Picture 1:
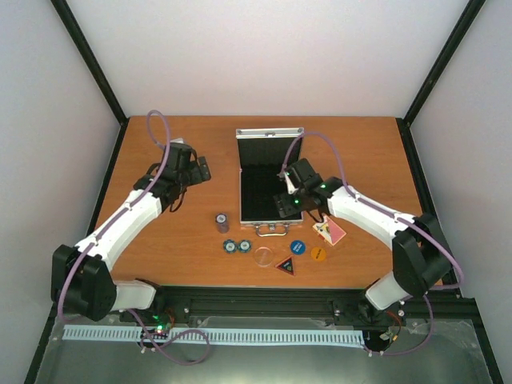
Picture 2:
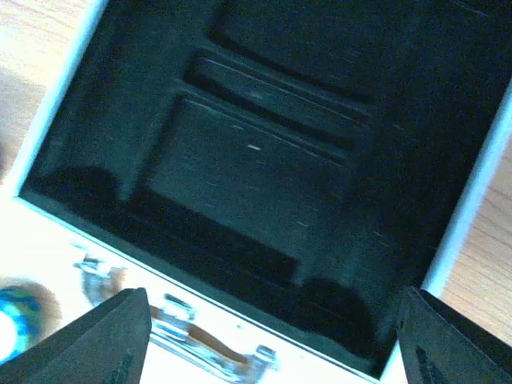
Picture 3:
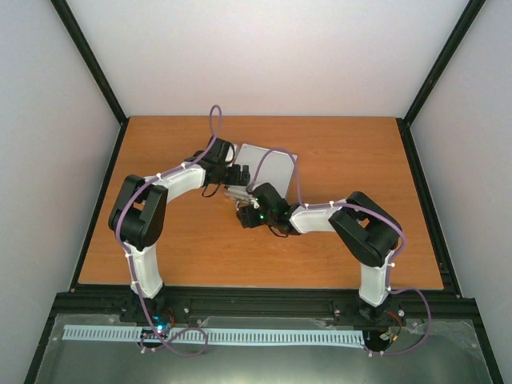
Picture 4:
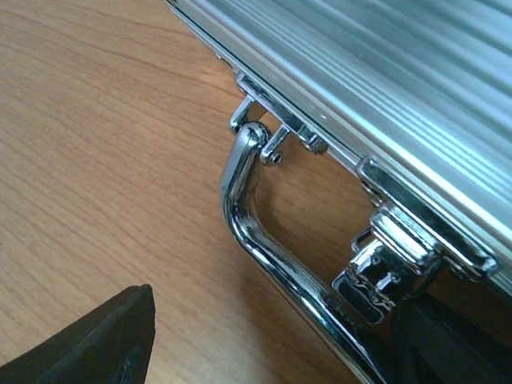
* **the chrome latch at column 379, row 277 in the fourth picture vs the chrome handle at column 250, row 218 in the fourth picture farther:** the chrome handle
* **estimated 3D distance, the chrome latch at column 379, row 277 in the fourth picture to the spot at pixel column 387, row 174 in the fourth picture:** 2.5cm
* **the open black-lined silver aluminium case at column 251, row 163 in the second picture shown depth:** 19.2cm
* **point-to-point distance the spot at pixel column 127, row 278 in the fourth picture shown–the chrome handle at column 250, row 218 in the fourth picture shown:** 5.8cm
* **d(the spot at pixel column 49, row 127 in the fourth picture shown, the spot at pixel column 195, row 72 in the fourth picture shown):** 8.3cm
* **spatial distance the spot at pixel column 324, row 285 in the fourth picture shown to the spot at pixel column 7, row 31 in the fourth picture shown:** 23.2cm
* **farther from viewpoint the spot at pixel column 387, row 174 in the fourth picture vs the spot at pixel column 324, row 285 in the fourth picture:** the spot at pixel column 324, row 285 in the fourth picture
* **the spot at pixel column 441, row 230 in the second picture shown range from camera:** 15.9cm
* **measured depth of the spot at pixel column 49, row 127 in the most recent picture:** 17.7cm
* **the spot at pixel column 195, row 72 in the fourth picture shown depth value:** 14.9cm
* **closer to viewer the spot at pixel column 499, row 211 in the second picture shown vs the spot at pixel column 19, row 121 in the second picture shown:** the spot at pixel column 499, row 211 in the second picture shown
